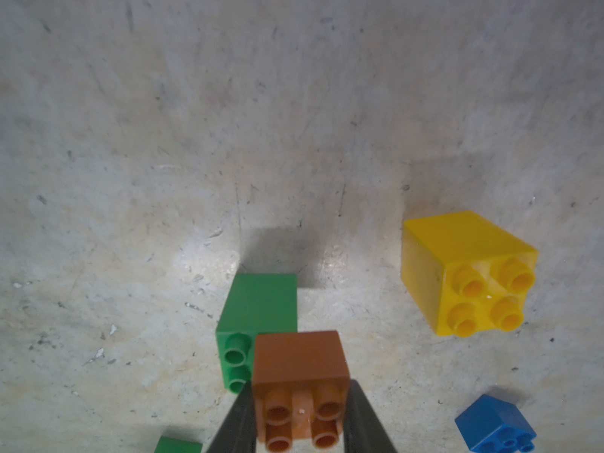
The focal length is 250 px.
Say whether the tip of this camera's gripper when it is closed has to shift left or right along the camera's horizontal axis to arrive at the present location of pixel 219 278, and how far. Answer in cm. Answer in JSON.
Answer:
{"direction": "left", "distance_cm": 4.4}

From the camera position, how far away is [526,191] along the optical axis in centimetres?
11.7

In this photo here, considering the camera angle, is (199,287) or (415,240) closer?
(415,240)

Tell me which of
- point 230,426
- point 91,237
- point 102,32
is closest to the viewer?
point 230,426

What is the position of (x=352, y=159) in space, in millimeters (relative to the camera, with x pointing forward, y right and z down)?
(109, 21, -26)

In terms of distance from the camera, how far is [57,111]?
101 millimetres

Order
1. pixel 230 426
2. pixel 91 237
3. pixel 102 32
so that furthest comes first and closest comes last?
pixel 91 237, pixel 102 32, pixel 230 426

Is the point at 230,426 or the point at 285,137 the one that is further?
the point at 285,137

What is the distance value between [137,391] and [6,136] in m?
0.148

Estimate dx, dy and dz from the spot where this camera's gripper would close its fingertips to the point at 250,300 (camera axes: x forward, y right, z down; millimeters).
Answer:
(18, -24, -25)

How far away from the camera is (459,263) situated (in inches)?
3.46

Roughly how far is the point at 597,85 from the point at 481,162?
0.150 ft

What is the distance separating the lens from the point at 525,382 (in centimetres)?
16.8

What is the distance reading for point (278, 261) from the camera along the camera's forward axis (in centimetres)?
12.8

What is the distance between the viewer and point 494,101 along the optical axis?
102 millimetres

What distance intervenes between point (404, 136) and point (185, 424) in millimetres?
221

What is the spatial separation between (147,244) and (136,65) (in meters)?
0.070

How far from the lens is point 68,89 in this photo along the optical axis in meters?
0.098

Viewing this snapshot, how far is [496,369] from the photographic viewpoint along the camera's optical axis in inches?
6.38

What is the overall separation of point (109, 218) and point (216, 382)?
0.368 feet

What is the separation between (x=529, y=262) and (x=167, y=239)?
14.8 centimetres

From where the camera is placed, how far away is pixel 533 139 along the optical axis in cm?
10.8

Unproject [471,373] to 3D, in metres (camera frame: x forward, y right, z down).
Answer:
(0.163, 0.113, 0.092)

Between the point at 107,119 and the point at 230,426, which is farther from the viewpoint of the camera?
the point at 107,119

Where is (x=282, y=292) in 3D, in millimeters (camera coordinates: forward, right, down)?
(117, -9, 29)

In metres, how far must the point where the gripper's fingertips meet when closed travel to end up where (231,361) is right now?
0.029

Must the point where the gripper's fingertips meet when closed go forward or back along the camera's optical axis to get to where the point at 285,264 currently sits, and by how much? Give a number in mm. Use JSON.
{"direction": "forward", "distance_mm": 36}
